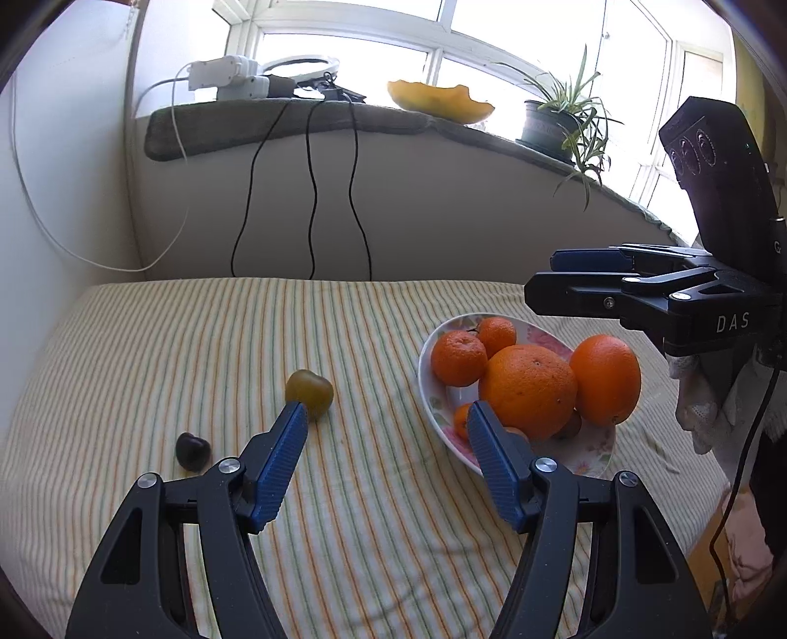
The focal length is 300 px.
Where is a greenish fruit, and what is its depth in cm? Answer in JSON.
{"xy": [310, 389], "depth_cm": 18.3}
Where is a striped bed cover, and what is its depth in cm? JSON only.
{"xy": [386, 540], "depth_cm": 13.7}
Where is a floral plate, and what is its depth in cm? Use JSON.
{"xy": [586, 453], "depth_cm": 17.6}
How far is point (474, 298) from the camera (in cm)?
34.7
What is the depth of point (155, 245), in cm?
36.7
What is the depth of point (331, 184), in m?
0.386
